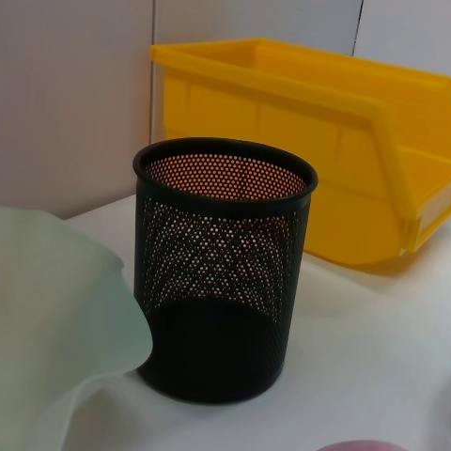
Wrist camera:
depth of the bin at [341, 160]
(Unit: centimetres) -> 36.1 centimetres
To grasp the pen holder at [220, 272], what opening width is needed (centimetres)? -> 7.6 centimetres
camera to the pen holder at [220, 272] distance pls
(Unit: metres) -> 0.241 metres
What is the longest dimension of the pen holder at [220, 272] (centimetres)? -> 12.9 centimetres
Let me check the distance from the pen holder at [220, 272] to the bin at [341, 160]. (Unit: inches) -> 6.0 inches
